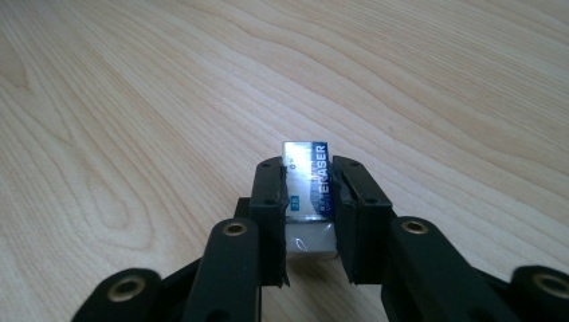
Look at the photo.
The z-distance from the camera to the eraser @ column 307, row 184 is 88 millimeters.
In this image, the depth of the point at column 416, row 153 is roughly 124 millimeters.
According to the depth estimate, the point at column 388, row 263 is 69 millimeters from the camera.
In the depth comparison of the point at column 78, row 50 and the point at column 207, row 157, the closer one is the point at column 207, row 157.
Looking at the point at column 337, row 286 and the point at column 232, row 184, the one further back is the point at column 232, row 184.
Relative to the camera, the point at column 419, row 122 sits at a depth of 132 millimeters.
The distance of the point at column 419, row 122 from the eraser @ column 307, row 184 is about 74 millimeters.
